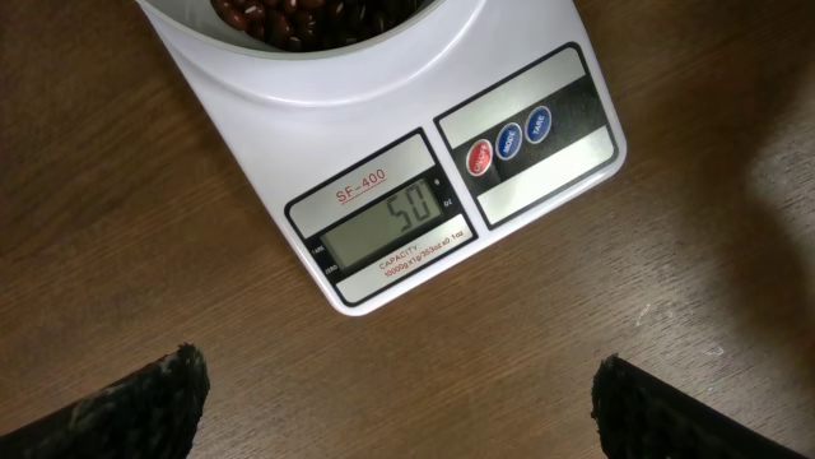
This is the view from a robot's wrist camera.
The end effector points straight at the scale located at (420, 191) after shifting 6 mm to the right and 8 mm up.
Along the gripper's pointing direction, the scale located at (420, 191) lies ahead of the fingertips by 98 mm.
